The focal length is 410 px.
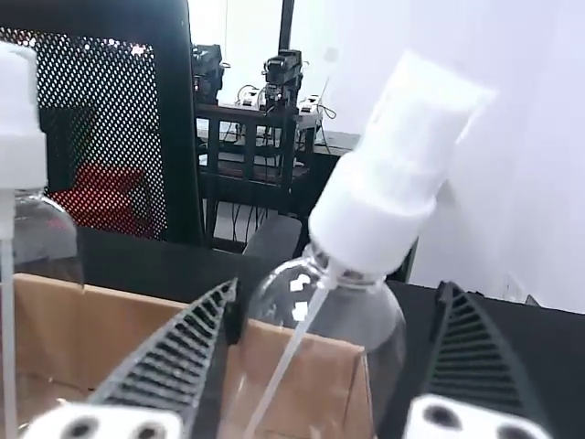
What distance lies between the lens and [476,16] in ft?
5.31

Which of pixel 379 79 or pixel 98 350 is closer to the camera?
pixel 98 350

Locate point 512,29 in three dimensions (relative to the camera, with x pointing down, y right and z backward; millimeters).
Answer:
(-676, 818, -1512)

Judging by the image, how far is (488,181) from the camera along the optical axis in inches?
62.50

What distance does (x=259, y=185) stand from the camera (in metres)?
1.42

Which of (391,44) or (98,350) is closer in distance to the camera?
(98,350)

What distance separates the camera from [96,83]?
0.40m

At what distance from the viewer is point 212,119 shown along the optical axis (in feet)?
4.62

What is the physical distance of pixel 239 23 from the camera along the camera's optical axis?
6.213 feet

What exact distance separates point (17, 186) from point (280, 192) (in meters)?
1.28

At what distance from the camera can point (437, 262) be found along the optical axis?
1.77 meters

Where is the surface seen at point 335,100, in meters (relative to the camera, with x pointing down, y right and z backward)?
(-0.537, 0.221, -1.929)

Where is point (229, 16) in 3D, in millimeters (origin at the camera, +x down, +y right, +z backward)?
(-905, -260, -1890)

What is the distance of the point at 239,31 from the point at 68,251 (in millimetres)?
1962

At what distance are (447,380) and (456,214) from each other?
175.4 cm

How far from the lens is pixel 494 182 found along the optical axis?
1560mm

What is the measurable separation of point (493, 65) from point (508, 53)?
2.74 inches

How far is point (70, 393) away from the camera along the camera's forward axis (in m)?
0.18

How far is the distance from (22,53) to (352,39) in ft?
6.20

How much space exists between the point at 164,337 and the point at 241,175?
1.39 metres

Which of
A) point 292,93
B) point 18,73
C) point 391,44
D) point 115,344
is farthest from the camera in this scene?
point 391,44

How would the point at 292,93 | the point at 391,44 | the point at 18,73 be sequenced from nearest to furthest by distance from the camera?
the point at 18,73, the point at 292,93, the point at 391,44
